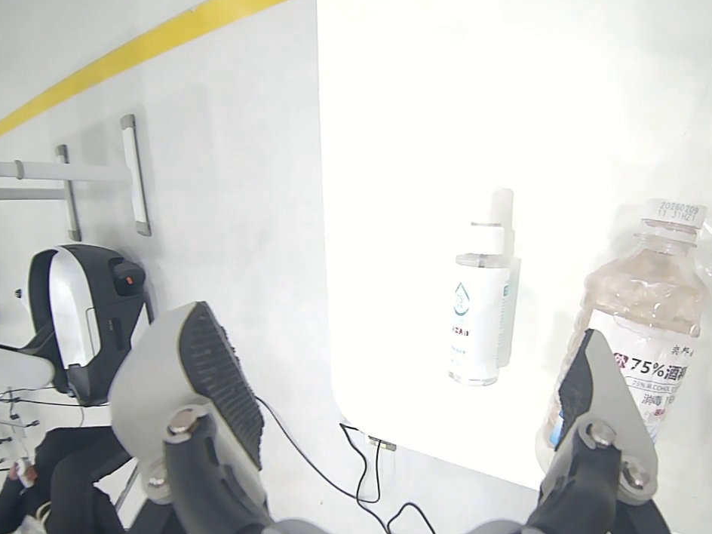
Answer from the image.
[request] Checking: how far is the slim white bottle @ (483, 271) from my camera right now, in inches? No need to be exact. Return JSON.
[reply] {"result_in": 10}
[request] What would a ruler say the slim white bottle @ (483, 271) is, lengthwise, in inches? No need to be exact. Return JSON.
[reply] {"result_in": 5}
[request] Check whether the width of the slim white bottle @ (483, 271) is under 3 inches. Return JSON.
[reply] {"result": true}
